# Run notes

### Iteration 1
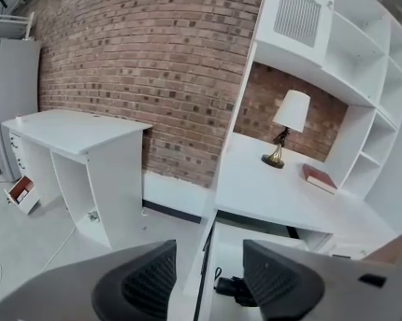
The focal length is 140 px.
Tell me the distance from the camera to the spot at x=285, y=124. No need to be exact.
about 578 mm
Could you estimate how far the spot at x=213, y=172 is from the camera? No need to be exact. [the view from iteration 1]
about 1055 mm
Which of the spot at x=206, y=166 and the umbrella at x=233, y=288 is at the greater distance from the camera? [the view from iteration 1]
the spot at x=206, y=166

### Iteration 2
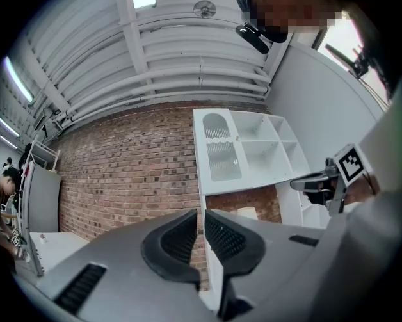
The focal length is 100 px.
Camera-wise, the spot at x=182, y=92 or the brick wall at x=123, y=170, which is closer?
the brick wall at x=123, y=170
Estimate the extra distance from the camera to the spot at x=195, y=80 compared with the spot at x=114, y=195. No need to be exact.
about 272 mm
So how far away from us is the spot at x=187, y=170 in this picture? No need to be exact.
about 874 mm
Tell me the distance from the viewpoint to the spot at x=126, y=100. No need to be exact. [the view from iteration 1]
about 962 mm
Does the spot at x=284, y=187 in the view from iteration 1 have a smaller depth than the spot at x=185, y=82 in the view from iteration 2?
yes
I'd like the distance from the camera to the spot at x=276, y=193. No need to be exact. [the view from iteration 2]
about 820 mm
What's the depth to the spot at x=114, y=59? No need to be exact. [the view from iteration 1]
about 858 mm
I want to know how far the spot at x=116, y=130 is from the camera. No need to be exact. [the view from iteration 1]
about 742 mm
